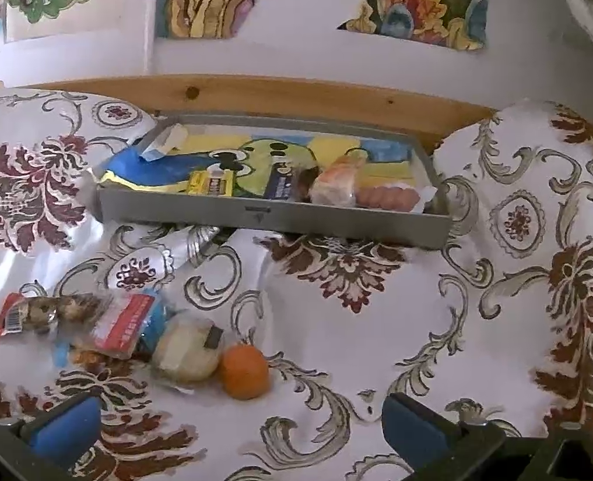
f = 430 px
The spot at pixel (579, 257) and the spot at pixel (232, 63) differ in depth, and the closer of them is the spot at pixel (579, 257).
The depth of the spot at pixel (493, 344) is 31.6 centimetres.
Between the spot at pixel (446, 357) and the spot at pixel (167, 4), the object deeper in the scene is the spot at pixel (167, 4).
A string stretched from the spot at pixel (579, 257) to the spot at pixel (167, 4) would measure 65.9 centimetres.
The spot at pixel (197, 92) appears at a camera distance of 60.1 centimetres.
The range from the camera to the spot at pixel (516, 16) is 58.6 centimetres.
